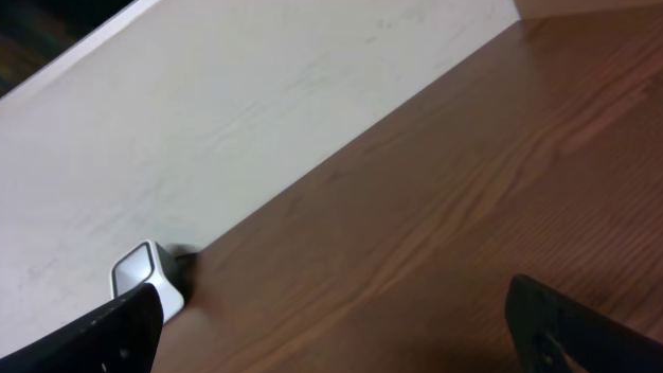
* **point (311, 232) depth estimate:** 469 millimeters.
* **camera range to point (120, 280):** 513 millimeters.
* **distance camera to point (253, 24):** 531 millimeters.
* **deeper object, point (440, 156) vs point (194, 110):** Point (194, 110).
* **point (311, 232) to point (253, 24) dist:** 334 millimeters.
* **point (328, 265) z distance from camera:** 395 millimeters.
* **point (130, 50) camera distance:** 503 millimeters.
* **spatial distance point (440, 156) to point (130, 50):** 471 millimeters.
